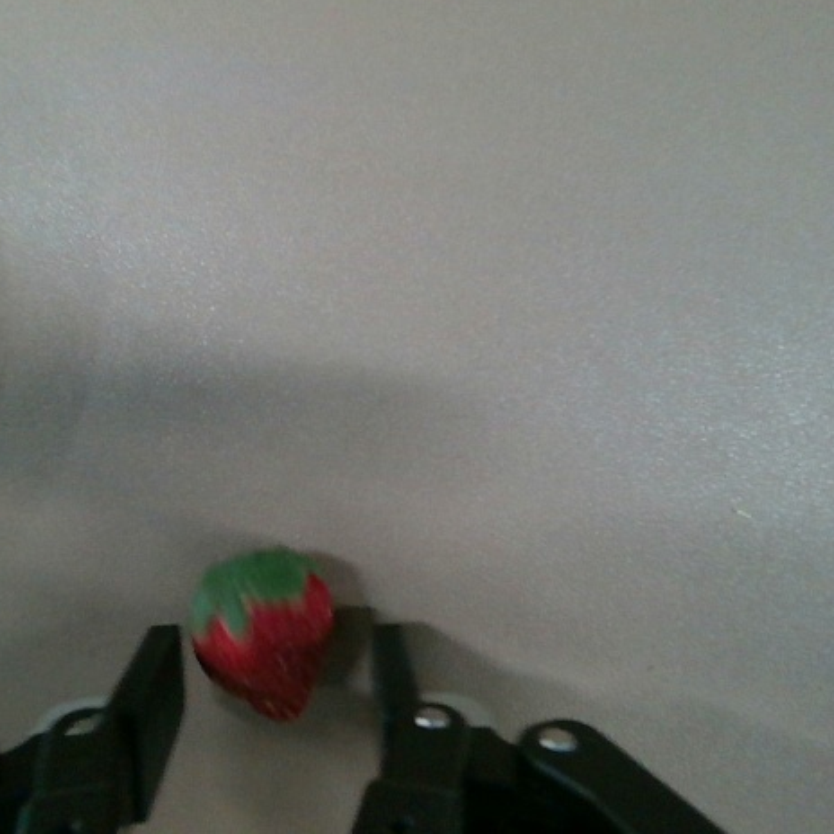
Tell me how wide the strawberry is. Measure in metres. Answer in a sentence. The strawberry has a width of 0.031 m.
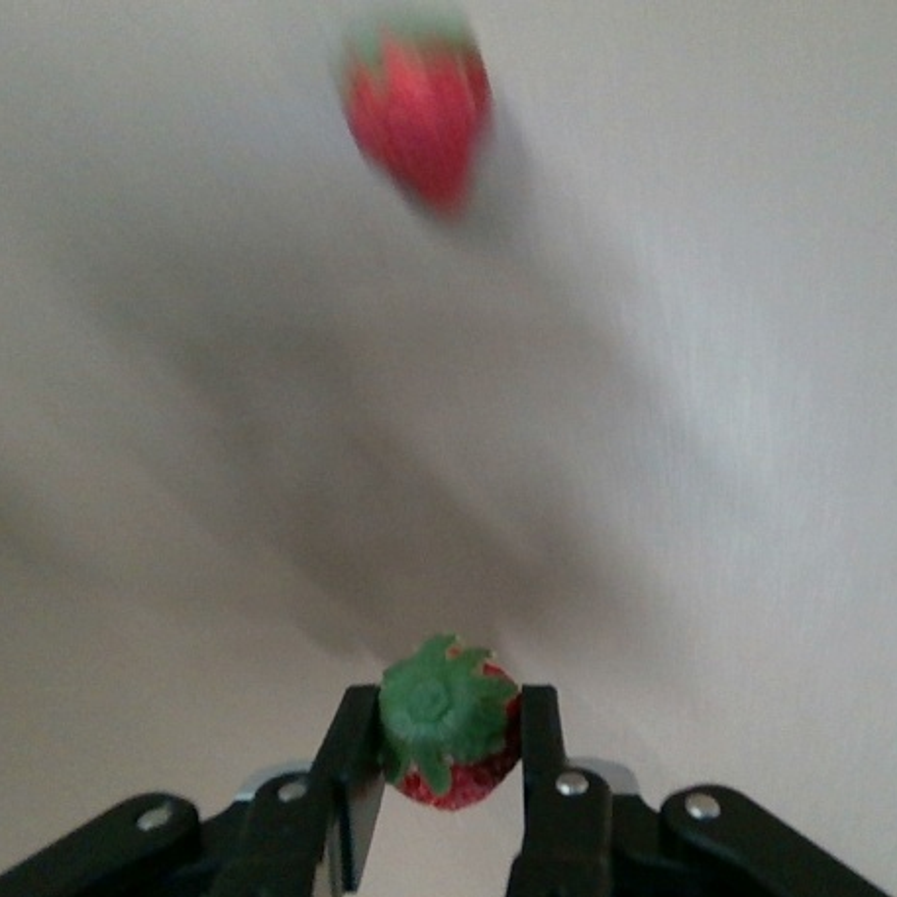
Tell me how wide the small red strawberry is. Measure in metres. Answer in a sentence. The small red strawberry has a width of 0.025 m.
